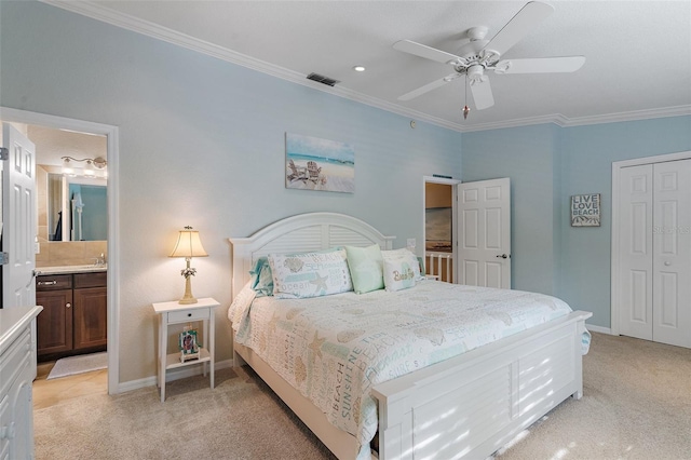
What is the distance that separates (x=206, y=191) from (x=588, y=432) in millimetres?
3264

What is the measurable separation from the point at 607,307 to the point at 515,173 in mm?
2050

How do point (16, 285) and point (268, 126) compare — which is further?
point (268, 126)

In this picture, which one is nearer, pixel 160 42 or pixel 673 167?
pixel 160 42

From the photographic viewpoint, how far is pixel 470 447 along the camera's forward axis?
1.77 metres

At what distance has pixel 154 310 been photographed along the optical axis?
8.59 feet

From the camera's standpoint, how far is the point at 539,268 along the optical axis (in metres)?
4.56

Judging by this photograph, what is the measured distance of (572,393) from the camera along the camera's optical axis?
2.54m

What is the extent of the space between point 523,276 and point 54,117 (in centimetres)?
520

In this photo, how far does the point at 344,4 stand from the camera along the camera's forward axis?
7.64 feet

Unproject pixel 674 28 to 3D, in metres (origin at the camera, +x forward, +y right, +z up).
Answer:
(2.50, 2.39, 1.46)

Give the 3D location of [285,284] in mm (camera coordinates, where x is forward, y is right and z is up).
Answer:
(2650, -462, -420)

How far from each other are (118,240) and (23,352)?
140 cm

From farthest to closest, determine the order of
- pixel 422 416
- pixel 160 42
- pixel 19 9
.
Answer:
pixel 160 42 > pixel 19 9 > pixel 422 416

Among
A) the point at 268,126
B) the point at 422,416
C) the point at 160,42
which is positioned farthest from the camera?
the point at 268,126

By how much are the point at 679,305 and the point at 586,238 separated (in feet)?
3.76

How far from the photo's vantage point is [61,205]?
153 inches

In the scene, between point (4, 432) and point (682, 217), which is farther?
point (682, 217)

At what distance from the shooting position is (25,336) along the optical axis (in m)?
1.39

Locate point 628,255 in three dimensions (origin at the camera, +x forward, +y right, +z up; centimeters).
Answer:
(422, 348, -31)

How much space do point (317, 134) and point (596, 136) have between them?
3.63 metres

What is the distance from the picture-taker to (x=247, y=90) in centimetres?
320

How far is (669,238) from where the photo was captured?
3.94 metres
